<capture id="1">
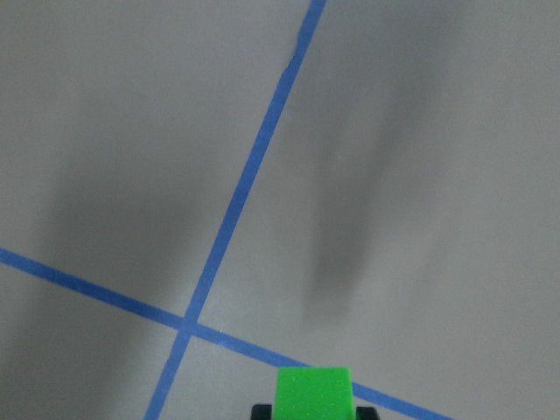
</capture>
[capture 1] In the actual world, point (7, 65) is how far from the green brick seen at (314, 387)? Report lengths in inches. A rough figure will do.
Approx. 11 in

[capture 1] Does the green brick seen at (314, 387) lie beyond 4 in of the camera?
Yes

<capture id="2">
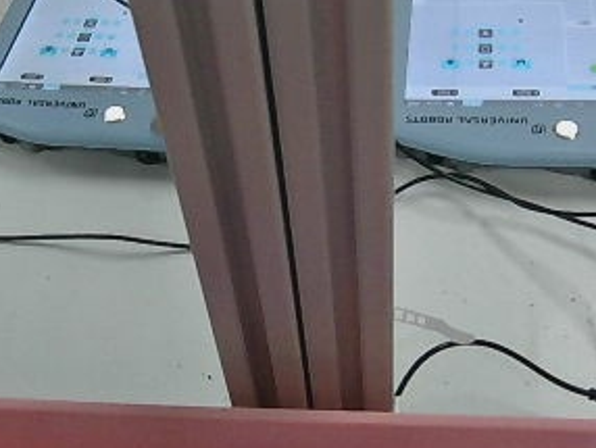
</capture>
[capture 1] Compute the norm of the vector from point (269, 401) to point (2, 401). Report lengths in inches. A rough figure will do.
Approx. 8 in

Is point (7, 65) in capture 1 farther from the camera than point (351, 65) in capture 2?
Yes

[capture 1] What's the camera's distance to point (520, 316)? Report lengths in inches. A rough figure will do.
Approx. 13 in

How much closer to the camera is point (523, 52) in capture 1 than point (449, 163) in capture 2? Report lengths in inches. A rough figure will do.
14 in

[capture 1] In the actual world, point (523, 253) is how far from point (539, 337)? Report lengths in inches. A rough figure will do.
Approx. 3 in

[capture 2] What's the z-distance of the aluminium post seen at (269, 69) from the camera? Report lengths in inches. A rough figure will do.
Approx. 9 in

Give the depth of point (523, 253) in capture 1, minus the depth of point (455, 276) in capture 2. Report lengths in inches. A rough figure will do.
-12 in

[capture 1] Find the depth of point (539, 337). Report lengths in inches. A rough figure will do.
Approx. 13 in

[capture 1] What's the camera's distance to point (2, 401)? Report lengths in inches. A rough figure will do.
Approx. 12 in

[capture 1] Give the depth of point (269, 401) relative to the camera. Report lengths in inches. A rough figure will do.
Approx. 12 in

